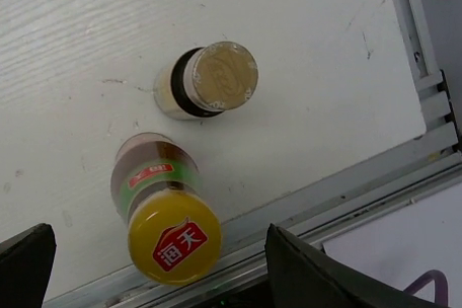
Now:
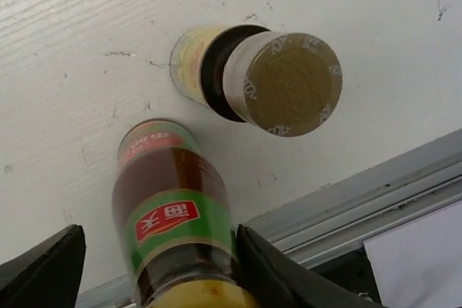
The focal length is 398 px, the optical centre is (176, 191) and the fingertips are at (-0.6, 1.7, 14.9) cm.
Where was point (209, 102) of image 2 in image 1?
[179, 104]
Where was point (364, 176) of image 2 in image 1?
[320, 186]
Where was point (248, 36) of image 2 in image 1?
[198, 50]
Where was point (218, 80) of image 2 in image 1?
[182, 84]
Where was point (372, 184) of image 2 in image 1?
[329, 195]
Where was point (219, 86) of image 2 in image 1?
[183, 88]
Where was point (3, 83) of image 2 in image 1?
[20, 103]
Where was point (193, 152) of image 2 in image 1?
[172, 145]
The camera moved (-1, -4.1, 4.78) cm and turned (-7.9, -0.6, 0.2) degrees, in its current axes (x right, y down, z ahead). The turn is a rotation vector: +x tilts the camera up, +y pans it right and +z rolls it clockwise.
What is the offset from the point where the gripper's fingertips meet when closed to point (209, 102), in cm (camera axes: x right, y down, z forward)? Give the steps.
Same point in image 1: (179, 104)
Lens distortion: small
Without the rotation = (179, 104) rotated by (7.9, 0.6, -0.2) degrees = (183, 44)
Shift in y = 44 − 102 = -58 px
Pixels from centre = 44 − 191 = -147 px
Depth = (focal length × move down − pixels from centre × move ahead) / shift = (398 × (-4.1) − (-147) × 4.78) / (-58) = (-1631.8 − (-702.66)) / (-58) = -929.14 / (-58) = 16.0 cm
Right of the camera = (x − centre x) × depth / focal length = (209 − 176) × 16.0 / 398 = 1.3 cm
Down from the camera = (y − centre y) × depth / focal length = (102 − 191) × 16.0 / 398 = -3.6 cm
From the fingertips = (right, down, depth) − fingertips = (1.3, -3.6, 16.0) − (-0.6, 1.7, 14.9) = (1.9, -5.3, 1.1) cm
Between the fingers? no
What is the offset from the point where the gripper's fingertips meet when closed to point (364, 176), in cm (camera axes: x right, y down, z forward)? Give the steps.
Same point in image 1: (320, 186)
Lens distortion: small
Without the rotation = (320, 186) rotated by (7.9, 0.6, -0.2) degrees = (326, 130)
Shift in y = 130 − 176 = -46 px
Pixels from centre = 130 − 191 = -61 px
Depth = (focal length × move down − pixels from centre × move ahead) / shift = (398 × (-4.1) − (-61) × 4.78) / (-46) = (-1631.8 − (-291.58)) / (-46) = -1340.22 / (-46) = 29.1 cm
Right of the camera = (x − centre x) × depth / focal length = (364 − 176) × 29.1 / 398 = 13.7 cm
Down from the camera = (y − centre y) × depth / focal length = (176 − 191) × 29.1 / 398 = -1.1 cm
From the fingertips = (right, down, depth) − fingertips = (13.7, -1.1, 29.1) − (-0.6, 1.7, 14.9) = (14.3, -2.8, 14.2) cm
Between the fingers? no
